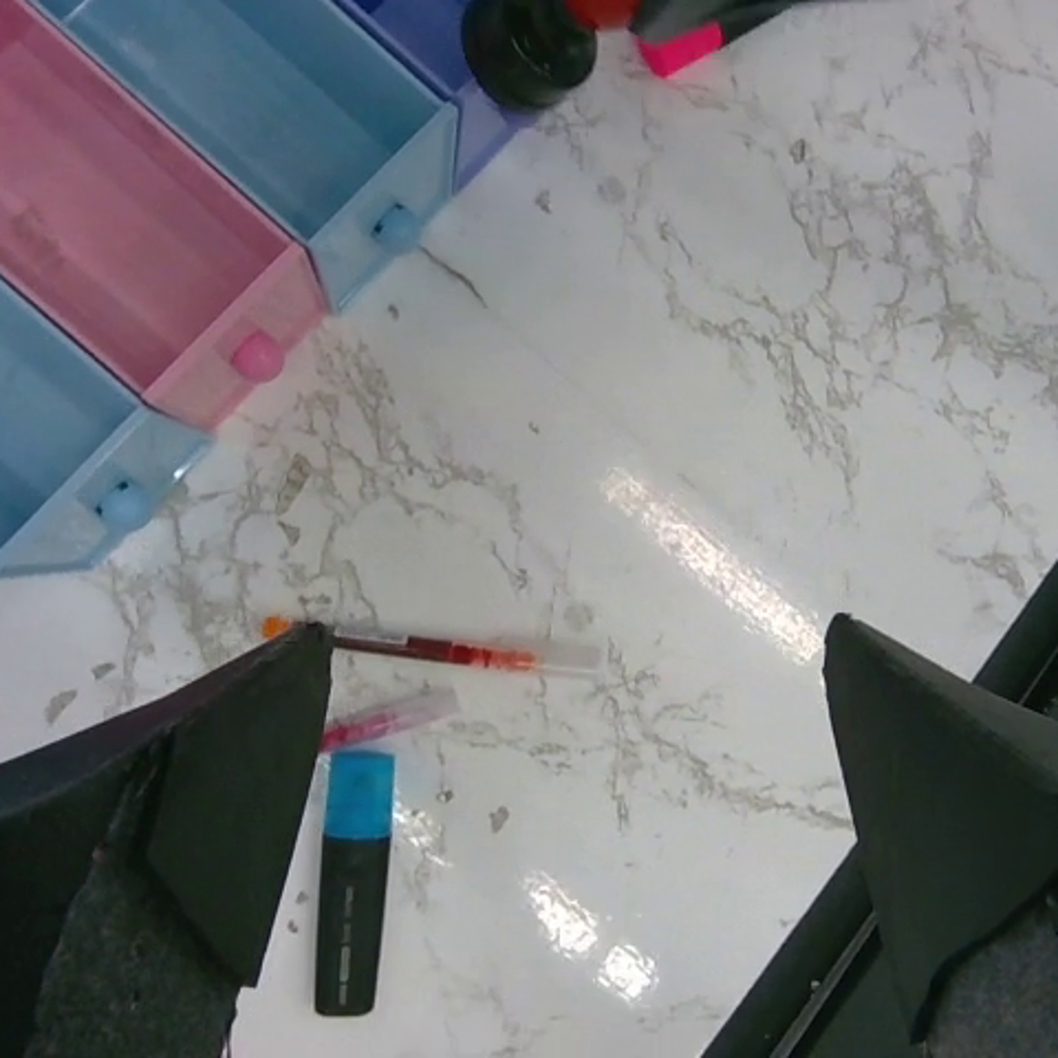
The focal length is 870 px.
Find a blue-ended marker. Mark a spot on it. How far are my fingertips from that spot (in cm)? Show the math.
Where the fingertips would meet: pixel (573, 640), depth ~ 14.9 cm
Blue-ended marker: pixel (362, 776), depth ~ 35.0 cm
Forward = object depth - fingertip depth = 35.0 - 14.9 = 20.1 cm
Right of the fingertips ~ -8.8 cm
Down from the fingertips ~ 8.1 cm
Total distance = sqrt(forward**2 + right**2 + down**2) = sqrt(20.1**2 + (-8.8)**2 + 8.1**2) = 23.4 cm
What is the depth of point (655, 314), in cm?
39.7
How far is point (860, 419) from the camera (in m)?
0.411
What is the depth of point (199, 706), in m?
0.104
